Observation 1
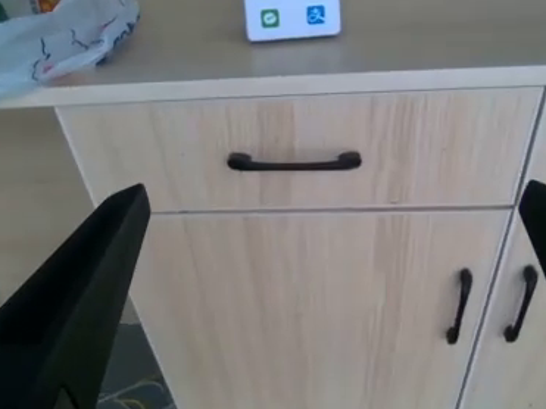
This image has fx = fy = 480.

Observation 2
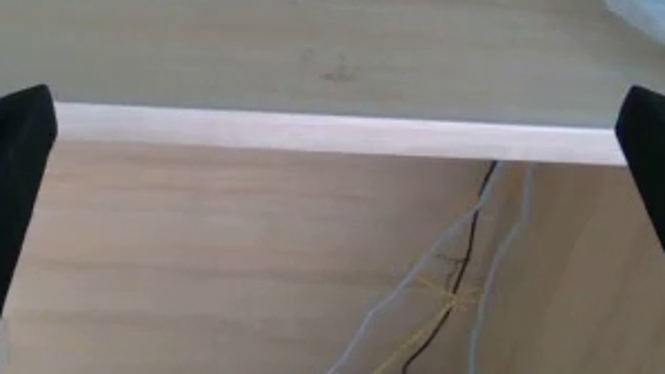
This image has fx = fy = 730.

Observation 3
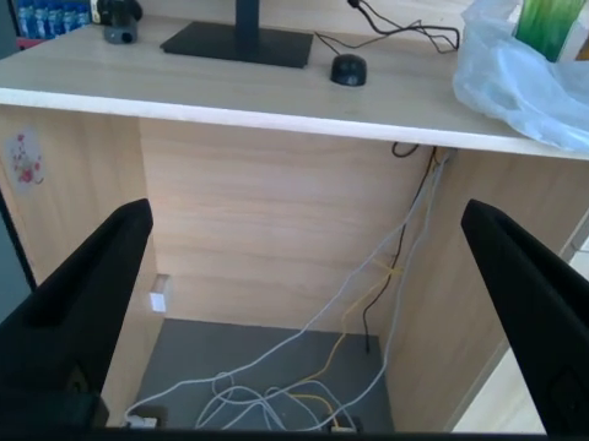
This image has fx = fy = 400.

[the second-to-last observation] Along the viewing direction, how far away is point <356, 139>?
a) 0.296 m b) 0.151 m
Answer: a
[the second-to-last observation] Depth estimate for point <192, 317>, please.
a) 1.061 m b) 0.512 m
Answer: a
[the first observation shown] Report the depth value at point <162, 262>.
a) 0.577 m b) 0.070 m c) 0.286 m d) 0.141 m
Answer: a
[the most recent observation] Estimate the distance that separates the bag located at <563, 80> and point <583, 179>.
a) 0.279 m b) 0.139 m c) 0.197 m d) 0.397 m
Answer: c
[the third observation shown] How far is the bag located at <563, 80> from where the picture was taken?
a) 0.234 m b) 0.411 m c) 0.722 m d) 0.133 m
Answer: b
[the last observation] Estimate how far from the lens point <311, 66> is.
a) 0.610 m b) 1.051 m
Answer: a
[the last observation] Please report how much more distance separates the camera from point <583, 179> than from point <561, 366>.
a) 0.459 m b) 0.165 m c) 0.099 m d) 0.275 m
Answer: a
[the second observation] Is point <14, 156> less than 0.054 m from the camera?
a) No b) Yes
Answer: a
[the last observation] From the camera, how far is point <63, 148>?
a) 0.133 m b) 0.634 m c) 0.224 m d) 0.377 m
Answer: b
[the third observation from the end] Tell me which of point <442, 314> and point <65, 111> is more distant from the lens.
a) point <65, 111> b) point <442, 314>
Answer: b
